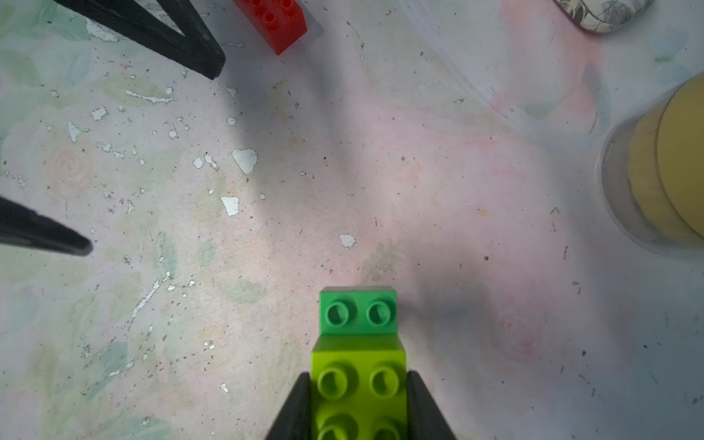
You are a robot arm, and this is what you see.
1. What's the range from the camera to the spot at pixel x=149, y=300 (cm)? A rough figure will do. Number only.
21
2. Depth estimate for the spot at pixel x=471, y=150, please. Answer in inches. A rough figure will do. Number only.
9
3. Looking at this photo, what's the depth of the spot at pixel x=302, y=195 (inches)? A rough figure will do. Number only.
8
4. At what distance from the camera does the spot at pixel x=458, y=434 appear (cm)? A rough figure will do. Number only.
19
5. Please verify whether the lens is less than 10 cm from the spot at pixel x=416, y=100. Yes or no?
No.
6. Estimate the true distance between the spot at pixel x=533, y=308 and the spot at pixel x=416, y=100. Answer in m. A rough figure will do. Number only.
0.18
